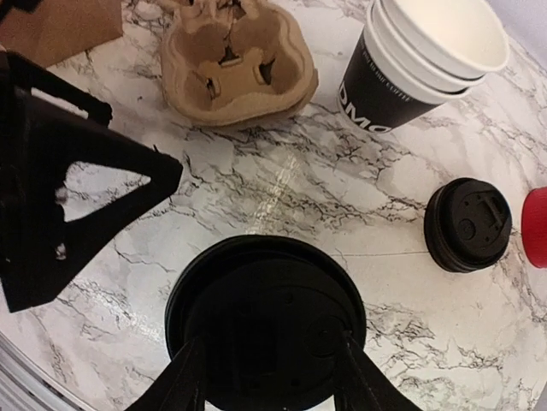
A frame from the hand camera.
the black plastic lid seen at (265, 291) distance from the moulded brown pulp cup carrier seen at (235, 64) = 0.194 meters
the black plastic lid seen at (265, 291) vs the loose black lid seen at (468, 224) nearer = the black plastic lid
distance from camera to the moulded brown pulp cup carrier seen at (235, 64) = 0.229 meters
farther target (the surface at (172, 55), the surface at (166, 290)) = the surface at (166, 290)
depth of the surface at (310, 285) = 0.108 meters
